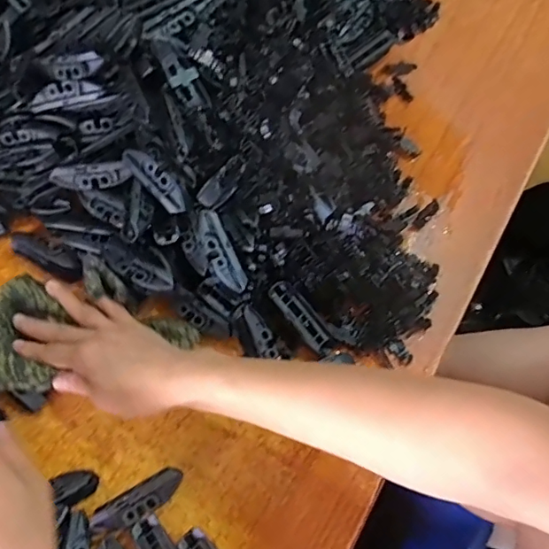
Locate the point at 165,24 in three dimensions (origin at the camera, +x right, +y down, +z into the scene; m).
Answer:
(-0.097, -0.219, 0.456)

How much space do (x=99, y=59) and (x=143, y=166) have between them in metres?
0.10

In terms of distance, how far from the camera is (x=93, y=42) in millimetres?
454

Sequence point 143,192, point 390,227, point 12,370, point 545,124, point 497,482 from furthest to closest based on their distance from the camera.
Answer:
point 545,124 → point 390,227 → point 143,192 → point 12,370 → point 497,482

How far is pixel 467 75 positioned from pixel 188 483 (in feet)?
1.71

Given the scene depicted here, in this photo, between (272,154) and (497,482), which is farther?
(272,154)

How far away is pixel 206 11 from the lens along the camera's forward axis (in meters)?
0.46

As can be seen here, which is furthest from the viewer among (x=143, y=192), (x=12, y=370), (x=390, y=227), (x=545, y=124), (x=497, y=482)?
(x=545, y=124)

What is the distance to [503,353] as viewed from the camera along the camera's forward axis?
568 mm

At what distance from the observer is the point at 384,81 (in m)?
0.57

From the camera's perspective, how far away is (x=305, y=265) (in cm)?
41.5

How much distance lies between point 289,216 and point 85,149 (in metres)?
0.20

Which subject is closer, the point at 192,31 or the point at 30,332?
the point at 30,332

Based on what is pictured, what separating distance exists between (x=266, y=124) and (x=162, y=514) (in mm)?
317

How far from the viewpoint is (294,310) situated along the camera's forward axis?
1.384 ft

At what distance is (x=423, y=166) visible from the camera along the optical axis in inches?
21.04

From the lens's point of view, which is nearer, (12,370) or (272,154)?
(12,370)

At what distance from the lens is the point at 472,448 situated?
27.0 centimetres

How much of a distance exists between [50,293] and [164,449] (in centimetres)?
16.0

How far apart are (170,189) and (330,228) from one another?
136mm

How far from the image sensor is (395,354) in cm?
43.7

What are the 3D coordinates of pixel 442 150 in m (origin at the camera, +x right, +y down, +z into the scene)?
(0.171, -0.127, 0.546)

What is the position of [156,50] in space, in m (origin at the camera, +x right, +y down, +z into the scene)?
(-0.104, -0.195, 0.451)
